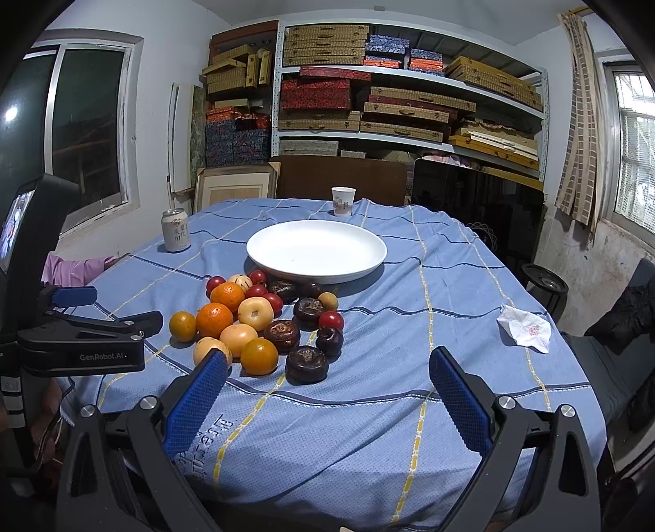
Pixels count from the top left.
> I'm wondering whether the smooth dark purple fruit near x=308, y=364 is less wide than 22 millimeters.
nope
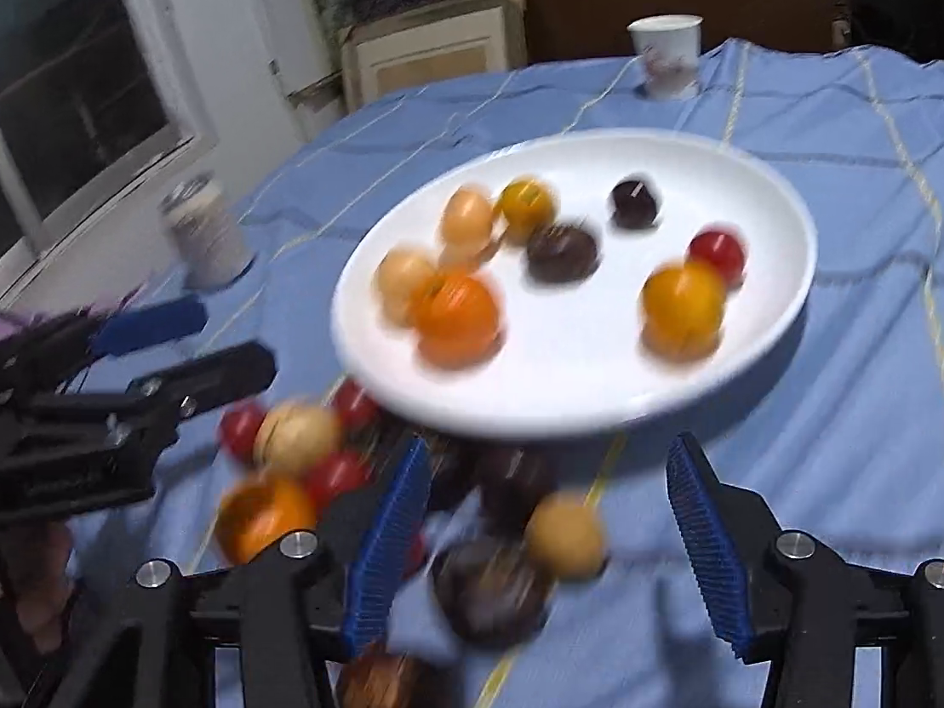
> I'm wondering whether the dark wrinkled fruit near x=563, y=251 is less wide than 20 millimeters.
nope
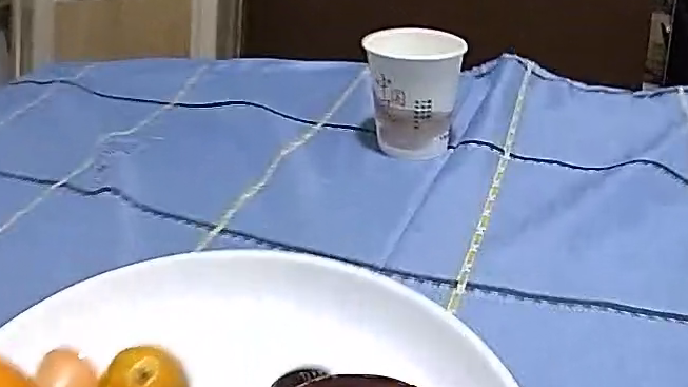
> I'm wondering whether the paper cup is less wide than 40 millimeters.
nope
